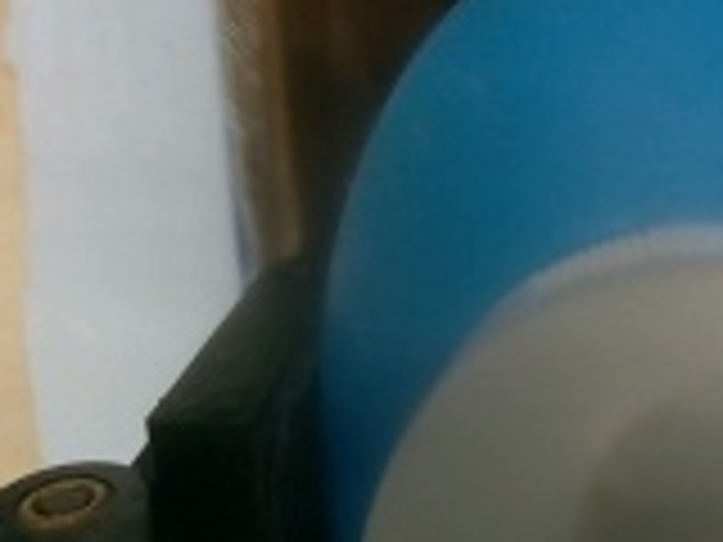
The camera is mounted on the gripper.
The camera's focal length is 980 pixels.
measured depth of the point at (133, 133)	31 cm
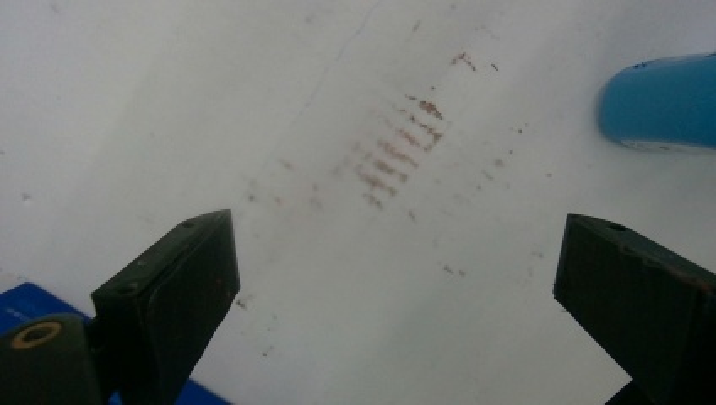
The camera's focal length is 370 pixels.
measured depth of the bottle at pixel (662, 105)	18 cm
